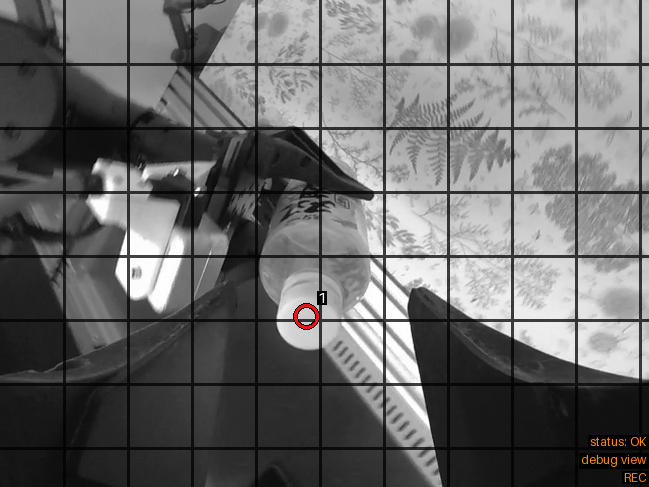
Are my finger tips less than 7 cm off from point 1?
yes

